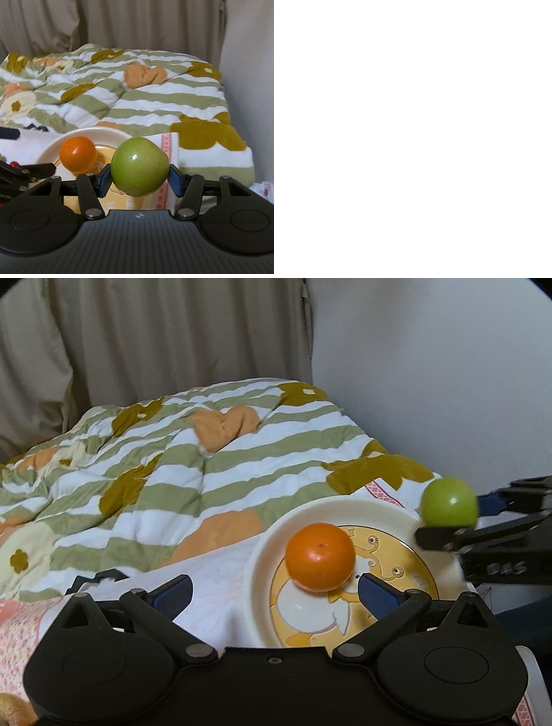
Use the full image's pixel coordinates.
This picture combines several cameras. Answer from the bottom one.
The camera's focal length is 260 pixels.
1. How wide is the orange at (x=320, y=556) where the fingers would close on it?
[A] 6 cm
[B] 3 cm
A
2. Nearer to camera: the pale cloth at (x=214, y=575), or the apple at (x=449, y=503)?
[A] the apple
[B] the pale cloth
A
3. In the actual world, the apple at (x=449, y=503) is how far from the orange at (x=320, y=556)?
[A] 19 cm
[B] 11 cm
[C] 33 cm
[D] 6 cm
B
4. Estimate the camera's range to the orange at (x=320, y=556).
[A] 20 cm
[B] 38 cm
A
